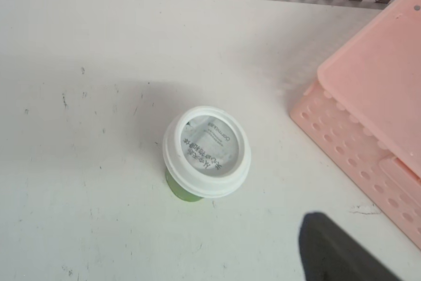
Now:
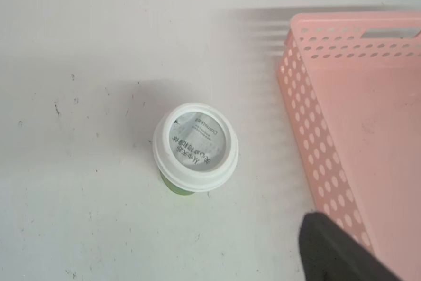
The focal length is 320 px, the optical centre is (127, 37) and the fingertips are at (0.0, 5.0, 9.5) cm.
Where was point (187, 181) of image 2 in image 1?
[196, 185]
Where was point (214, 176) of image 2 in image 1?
[224, 183]
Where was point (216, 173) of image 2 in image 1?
[227, 180]
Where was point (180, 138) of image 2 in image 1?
[191, 141]
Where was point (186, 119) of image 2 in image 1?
[199, 122]
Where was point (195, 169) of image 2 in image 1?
[205, 174]
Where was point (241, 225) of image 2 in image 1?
[245, 238]
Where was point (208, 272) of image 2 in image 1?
out of view
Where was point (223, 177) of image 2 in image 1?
[233, 185]
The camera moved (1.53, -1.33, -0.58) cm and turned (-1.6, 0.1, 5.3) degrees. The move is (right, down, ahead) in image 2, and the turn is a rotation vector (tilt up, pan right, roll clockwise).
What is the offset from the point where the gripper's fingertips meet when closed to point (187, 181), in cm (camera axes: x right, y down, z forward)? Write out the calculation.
Same point in image 1: (196, 185)
Lens distortion: small
Without the rotation = (196, 185) rotated by (1.6, -0.1, -5.3) degrees = (207, 167)
Shift in x = 207 - 187 = 20 px
Pixels from centre = 207 - 127 = 80 px
Depth = (focal length × move right - pixels from centre × move ahead) / shift = (320 × 1.53 - 80 × (-0.58)) / 20 = (489.6 - (-46.4)) / 20 = 536 / 20 = 26.8 cm
Right of the camera ≈ 4.9 cm
Down from the camera ≈ 11.2 cm
From the fingertips = (right, down, depth) - fingertips = (4.9, 11.2, 26.8) - (0.0, 5.0, 9.5) = (4.9, 6.2, 17.3) cm
Between the fingers? no
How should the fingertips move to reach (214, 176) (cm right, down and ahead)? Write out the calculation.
Same point in image 1: (224, 183)
Lens distortion: small
Without the rotation = (224, 183) rotated by (1.6, -0.1, -5.3) degrees = (235, 163)
Shift in x = 235 - 214 = 21 px
Pixels from centre = 235 - 127 = 108 px
Depth = (focal length × move right - pixels from centre × move ahead) / shift = (320 × 1.53 - 108 × (-0.58)) / 21 = (489.6 - (-62.64)) / 21 = 552.24 / 21 = 26.3 cm
Right of the camera ≈ 7.0 cm
Down from the camera ≈ 10.6 cm
From the fingertips = (right, down, depth) - fingertips = (7.0, 10.6, 26.3) - (0.0, 5.0, 9.5) = (7.0, 5.6, 16.8) cm
Between the fingers? no
